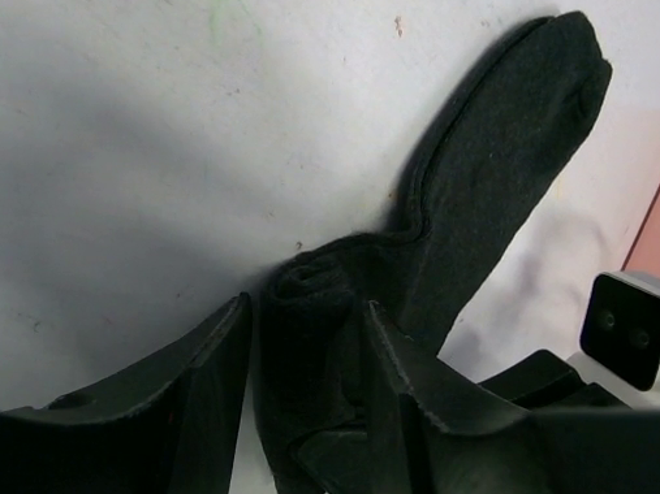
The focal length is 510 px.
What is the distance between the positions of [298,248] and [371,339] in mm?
60

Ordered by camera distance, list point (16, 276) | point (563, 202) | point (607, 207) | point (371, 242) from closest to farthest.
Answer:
point (16, 276), point (371, 242), point (563, 202), point (607, 207)

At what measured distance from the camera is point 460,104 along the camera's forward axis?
186mm

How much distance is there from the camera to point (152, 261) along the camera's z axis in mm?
128

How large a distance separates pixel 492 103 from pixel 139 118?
13.7 cm

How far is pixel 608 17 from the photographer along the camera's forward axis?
0.837ft

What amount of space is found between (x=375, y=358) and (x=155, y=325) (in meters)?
0.07

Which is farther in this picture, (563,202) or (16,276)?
(563,202)

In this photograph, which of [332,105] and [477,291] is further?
[477,291]

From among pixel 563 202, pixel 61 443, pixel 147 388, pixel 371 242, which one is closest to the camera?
pixel 61 443

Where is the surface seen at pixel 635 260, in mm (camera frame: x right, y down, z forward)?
(247, 11, 411)

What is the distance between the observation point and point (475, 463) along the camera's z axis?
0.03m

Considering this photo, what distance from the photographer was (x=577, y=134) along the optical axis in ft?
0.78

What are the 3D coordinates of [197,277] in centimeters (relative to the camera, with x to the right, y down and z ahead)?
(-3.6, 0.8, 13.9)

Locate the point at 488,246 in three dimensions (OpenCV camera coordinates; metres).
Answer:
(0.070, 0.000, 0.226)

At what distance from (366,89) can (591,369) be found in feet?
0.57

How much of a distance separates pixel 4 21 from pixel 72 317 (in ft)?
0.21

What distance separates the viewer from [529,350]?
1.080 feet

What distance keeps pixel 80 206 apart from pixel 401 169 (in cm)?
11.0

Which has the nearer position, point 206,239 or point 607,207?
point 206,239

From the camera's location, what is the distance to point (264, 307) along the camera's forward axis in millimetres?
154

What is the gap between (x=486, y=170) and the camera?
8.15 inches

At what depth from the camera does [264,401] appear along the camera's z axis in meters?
0.16
